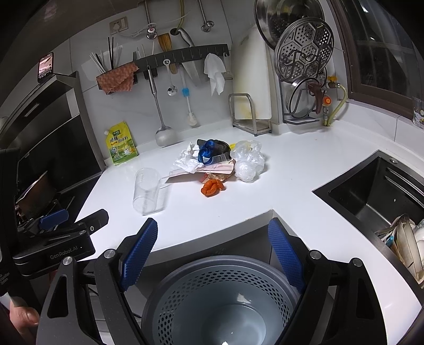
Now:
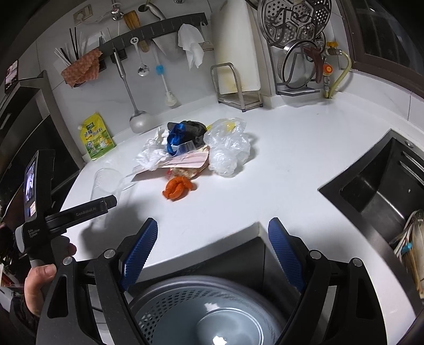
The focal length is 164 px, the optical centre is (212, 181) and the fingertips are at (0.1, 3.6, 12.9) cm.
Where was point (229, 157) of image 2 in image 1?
[251, 167]
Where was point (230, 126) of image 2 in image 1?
[249, 146]
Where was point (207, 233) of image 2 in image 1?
[236, 217]
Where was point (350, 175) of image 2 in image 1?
[337, 182]
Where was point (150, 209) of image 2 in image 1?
[188, 203]
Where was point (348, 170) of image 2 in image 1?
[336, 179]
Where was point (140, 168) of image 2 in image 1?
[177, 172]
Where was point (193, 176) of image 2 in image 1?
[222, 181]
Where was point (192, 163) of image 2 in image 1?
[222, 170]
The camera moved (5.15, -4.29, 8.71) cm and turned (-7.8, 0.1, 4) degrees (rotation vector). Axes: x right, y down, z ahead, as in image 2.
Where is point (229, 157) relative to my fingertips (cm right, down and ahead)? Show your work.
Same point in image 1: (251, 167)
Lens distortion: small
Corrected for the turn = (251, 167) rotated by (7.8, -0.1, -4) degrees = (250, 141)
Shift in x = 250 − 229 = 21 px
Pixels from centre = 250 − 212 = 38 px
Depth = (focal length × move right − pixels from centre × move ahead) ÷ shift = (164 × 5.15 − 38 × 8.71) ÷ 21 = (844.6 − 330.98) ÷ 21 = 513.62 ÷ 21 = 24.5 cm
Right of the camera = (x − centre x) × depth ÷ focal length = (229 − 212) × 24.5 ÷ 164 = 2.5 cm
Down from the camera = (y − centre y) × depth ÷ focal length = (157 − 181) × 24.5 ÷ 164 = -3.6 cm
Offset = (right, down, depth) − fingertips = (2.5, -3.6, 24.5) − (0.1, 3.6, 12.9) = (2.4, -7.2, 11.6) cm
Between the fingers? no
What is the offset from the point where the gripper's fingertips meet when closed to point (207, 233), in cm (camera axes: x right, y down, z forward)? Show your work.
Same point in image 1: (236, 217)
Lens distortion: small
Corrected for the turn = (236, 217) rotated by (7.8, -0.1, -4) degrees = (237, 192)
Shift in y = 192 − 233 = -41 px
Pixels from centre = 192 − 181 = 11 px
Depth = (focal length × move down − pixels from centre × move ahead) ÷ shift = (164 × (-4.29) − 11 × 8.71) ÷ (-41) = (-703.56 − 95.81) ÷ (-41) = -799.37 ÷ (-41) = 19.5 cm
Right of the camera ≈ -0.6 cm
Down from the camera ≈ 6.5 cm
Offset = (right, down, depth) − fingertips = (-0.6, 6.5, 19.5) − (0.1, 3.6, 12.9) = (-0.7, 2.9, 6.6) cm
Between the fingers? no
